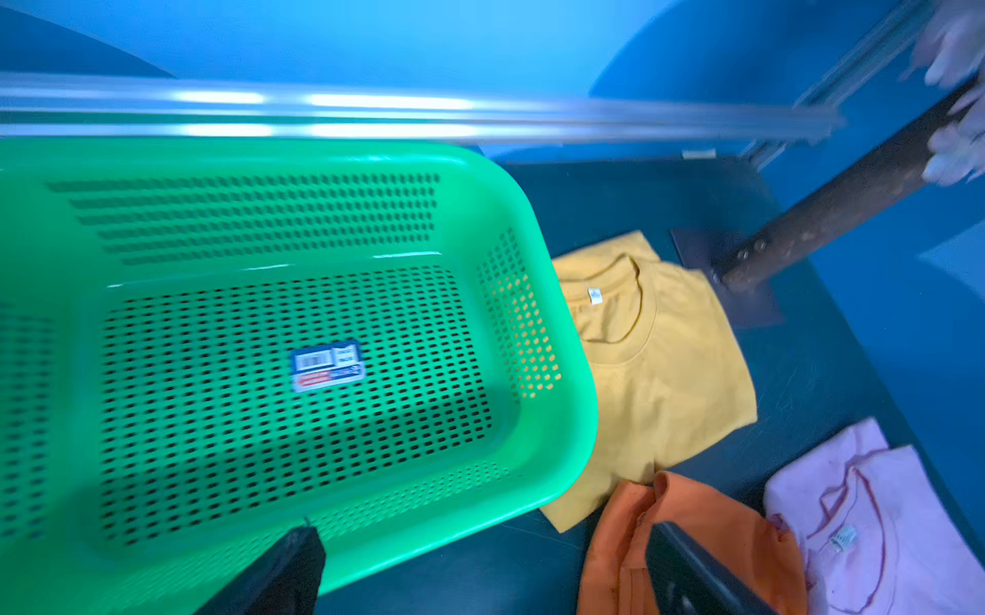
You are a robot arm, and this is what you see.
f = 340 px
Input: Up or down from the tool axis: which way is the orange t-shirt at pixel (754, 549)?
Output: In the tool frame, the vertical direction toward the orange t-shirt at pixel (754, 549) is down.
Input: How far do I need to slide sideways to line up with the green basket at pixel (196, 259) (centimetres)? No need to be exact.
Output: Close to 23 centimetres to the left.
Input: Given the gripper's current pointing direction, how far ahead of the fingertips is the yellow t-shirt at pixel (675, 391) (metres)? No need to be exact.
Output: Approx. 0.23 metres.
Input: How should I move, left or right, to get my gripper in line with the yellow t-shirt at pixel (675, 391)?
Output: Right, judging by the image.
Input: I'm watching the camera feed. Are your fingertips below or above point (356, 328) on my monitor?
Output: The fingertips appear below point (356, 328) in the image.
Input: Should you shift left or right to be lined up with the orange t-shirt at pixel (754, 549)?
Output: Right for the orange t-shirt at pixel (754, 549).
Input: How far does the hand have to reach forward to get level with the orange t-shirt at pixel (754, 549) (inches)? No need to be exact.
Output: That'd be 5 inches.
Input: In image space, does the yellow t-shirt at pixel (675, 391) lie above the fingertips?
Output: Yes.
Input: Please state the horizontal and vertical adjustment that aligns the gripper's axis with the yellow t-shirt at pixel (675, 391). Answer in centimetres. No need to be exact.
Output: The gripper should go 19 centimetres to the right and 14 centimetres down.
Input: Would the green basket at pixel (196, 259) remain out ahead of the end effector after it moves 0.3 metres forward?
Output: No.
